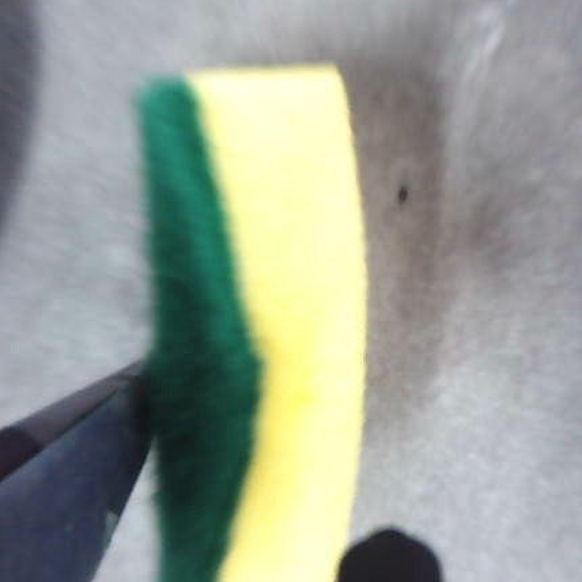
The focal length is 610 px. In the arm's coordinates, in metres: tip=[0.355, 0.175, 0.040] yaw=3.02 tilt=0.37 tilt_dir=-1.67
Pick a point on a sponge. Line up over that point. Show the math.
Sponge: at (254, 367)
Spot straight below the gripper: (379, 354)
Error right in the picture ≈ -0.021 m
Error up in the picture ≈ 0.007 m, after correcting for the viewing angle (in raw pixels, the point is below the landing spot)
Picture right, in the arm's axes = (cos(yaw), sin(yaw)) = (cos(3.02), sin(3.02)) = (-0.993, 0.121)
Picture up, in the arm's axes = (-sin(yaw), cos(yaw)) = (-0.121, -0.993)
Move = error right × picture right + error up × picture up = -0.021 × (-0.993, 0.121) + 0.007 × (-0.121, -0.993) = (0.020, -0.009) m
New position = tip + move = (0.355, 0.175) + (0.020, -0.009) = (0.375, 0.166) m
Length of the move = √(0.020² + (-0.009)²) = 0.022 m
Lined up to begin with (within 0.02 m)? 0.022 ≥ 0.02, so no
